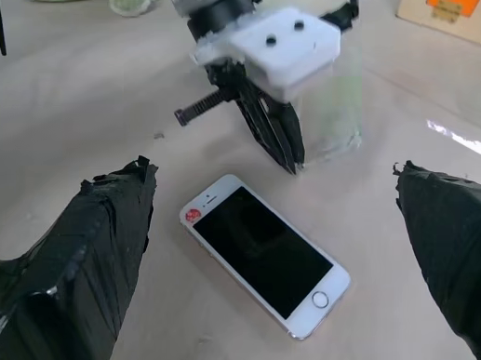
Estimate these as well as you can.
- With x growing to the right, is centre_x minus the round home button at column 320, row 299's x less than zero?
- yes
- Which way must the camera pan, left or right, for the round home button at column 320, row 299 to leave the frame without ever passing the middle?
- left
